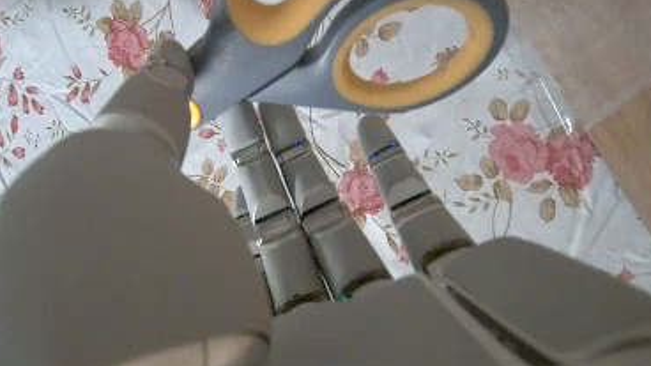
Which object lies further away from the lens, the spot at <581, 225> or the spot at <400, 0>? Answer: spot at <581, 225>
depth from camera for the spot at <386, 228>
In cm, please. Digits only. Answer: 47.0
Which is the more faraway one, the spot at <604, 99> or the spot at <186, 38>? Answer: spot at <186, 38>
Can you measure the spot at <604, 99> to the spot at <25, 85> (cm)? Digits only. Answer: 64.6
